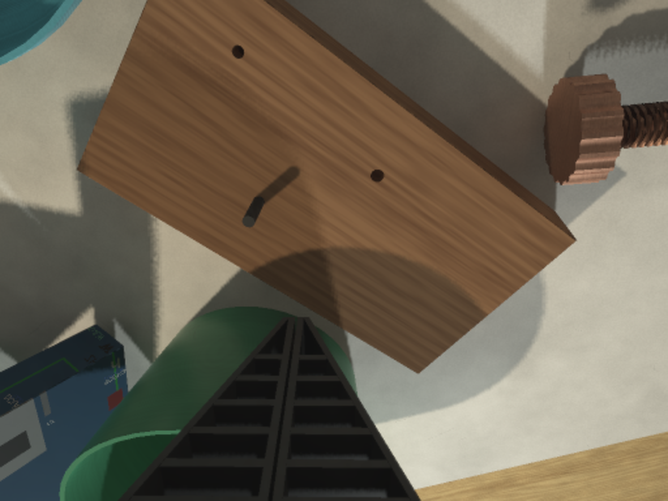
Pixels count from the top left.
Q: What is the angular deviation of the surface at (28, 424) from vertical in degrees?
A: 30 deg
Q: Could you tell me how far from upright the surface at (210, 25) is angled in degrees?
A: 90 deg
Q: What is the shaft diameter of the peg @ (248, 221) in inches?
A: 0.2 inches
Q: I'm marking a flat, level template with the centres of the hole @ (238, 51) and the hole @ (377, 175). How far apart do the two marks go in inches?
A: 2.6 inches
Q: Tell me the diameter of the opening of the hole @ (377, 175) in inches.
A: 0.2 inches
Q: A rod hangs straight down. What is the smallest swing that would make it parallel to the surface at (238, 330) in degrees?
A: 8 deg
